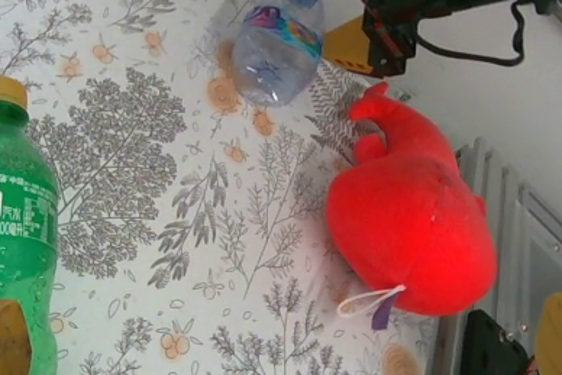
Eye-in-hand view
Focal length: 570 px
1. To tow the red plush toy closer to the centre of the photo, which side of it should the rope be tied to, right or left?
left
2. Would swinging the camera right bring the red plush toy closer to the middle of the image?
yes
